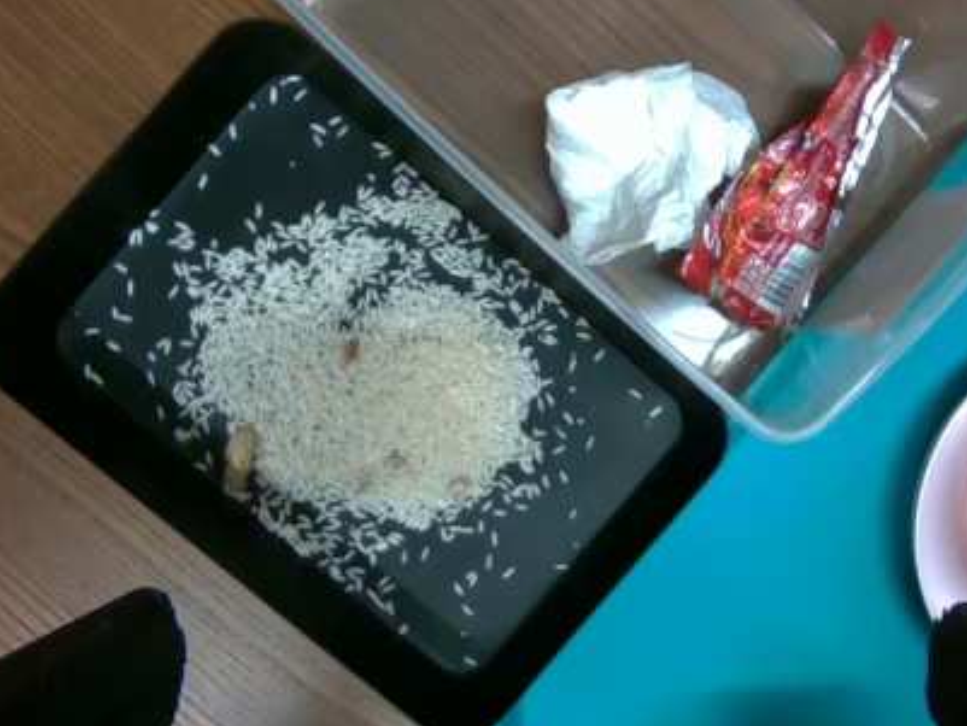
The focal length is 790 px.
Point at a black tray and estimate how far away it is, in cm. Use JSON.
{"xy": [54, 283], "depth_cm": 33.2}
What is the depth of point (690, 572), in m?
0.369
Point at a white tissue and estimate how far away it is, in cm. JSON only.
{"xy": [630, 150], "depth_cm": 31.2}
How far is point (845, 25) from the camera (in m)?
0.348
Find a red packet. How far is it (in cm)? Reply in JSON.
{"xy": [799, 189], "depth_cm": 31.6}
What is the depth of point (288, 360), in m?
0.353
